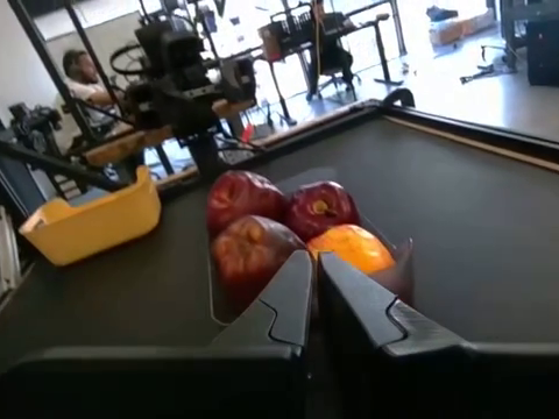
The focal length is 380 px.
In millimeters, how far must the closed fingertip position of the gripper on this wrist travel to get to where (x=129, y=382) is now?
79

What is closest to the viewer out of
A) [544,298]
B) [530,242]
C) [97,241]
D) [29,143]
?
[544,298]

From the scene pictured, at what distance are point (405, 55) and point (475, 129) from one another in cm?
434.5

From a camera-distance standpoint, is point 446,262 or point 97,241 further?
point 97,241

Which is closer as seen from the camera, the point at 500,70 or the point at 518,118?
the point at 518,118

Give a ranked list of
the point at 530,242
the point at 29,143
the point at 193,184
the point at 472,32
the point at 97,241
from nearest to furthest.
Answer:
the point at 530,242, the point at 97,241, the point at 193,184, the point at 29,143, the point at 472,32

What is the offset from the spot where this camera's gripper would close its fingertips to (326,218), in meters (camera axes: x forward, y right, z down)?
(0.210, 0.027, -0.011)

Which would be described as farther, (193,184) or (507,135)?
(193,184)

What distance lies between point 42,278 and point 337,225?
0.525 m

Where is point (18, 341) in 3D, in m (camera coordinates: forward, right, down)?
(0.460, -0.317, 0.160)

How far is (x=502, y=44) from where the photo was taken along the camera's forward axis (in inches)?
152.46

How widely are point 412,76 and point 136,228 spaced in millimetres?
4578

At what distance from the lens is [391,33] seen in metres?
4.261

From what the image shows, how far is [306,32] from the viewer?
138.39 inches

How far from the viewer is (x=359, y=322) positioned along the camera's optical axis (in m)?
0.067

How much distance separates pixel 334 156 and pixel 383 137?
0.094 m

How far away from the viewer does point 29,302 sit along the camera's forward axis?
54.8 centimetres

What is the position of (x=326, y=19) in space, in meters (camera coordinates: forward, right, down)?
(3.565, 0.444, -1.799)

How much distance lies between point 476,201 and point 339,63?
11.879 ft

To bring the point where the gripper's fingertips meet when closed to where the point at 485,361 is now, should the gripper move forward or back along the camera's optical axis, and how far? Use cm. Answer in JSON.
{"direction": "back", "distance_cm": 7.4}

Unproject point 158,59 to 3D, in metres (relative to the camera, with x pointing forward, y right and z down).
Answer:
(0.565, -0.179, -0.222)

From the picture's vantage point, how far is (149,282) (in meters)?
0.480

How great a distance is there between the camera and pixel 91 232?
0.589m

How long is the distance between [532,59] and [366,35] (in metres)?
1.673

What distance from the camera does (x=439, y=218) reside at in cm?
39.8

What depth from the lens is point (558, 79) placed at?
115.77 inches

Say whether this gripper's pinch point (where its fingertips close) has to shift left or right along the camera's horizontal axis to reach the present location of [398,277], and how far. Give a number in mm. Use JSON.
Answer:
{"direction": "right", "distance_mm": 64}
